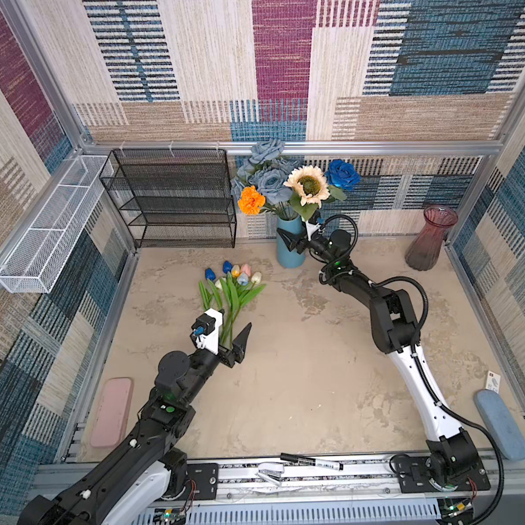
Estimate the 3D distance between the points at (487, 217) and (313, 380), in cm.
76.7
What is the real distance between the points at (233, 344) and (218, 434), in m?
0.28
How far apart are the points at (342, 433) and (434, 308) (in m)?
0.50
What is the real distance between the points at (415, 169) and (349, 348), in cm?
61.5
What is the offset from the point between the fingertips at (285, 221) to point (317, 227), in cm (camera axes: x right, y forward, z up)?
9.0, -9.6, -3.1
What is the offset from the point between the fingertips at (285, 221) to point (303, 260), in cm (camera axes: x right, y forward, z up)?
6.7, 12.6, -11.6
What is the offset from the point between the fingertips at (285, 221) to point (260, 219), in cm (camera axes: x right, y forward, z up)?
-8.8, 17.2, 3.3
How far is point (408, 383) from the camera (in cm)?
73.3
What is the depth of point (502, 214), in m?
1.00
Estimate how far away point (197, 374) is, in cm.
66.4
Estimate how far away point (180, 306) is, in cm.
105.4
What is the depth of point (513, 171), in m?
0.95
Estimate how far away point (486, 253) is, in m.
1.08
